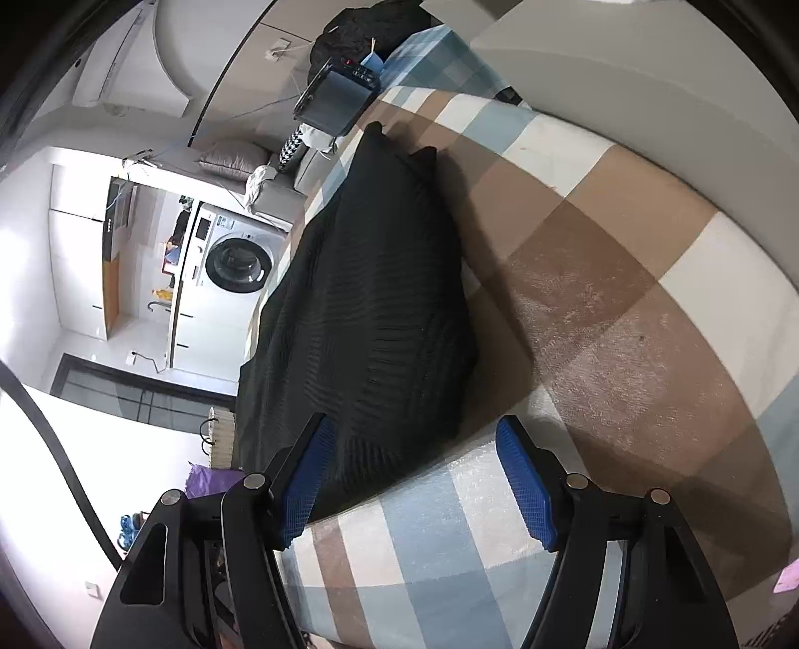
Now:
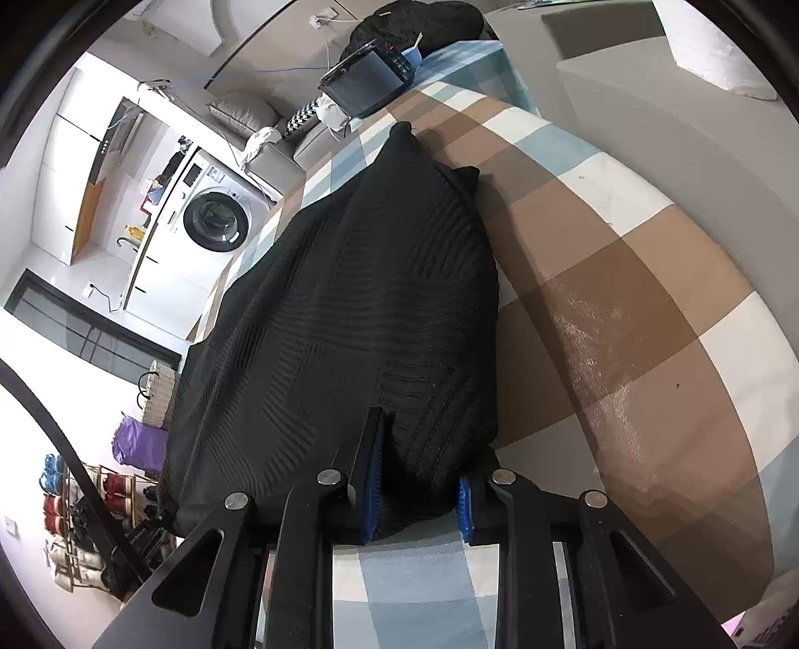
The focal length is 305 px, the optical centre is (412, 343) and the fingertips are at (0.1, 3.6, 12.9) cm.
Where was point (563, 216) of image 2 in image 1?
[511, 194]
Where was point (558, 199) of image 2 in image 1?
[506, 177]
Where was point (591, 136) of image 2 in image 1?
[531, 101]
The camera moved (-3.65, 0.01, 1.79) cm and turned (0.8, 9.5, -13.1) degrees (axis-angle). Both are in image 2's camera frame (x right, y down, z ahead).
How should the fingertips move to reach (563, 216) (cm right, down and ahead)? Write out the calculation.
In image 1: (511, 194)
Lens distortion: too large to triangulate
Estimated depth ≈ 14.8 cm
Right of the camera ≈ 8.6 cm
Down from the camera ≈ -7.2 cm
From the fingertips = (right, down, depth) - fingertips = (8.6, -7.2, 14.8) - (0.1, 3.6, 12.9) = (8.5, -10.8, 1.9) cm
Between the fingers? no
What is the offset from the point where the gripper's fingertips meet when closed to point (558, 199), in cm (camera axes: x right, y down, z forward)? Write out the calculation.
In image 1: (506, 177)
Lens distortion: too large to triangulate
Estimated depth ≈ 15.5 cm
Right of the camera ≈ 8.9 cm
Down from the camera ≈ -8.7 cm
From the fingertips = (right, down, depth) - fingertips = (8.9, -8.7, 15.5) - (0.1, 3.6, 12.9) = (8.8, -12.3, 2.6) cm
Between the fingers? no
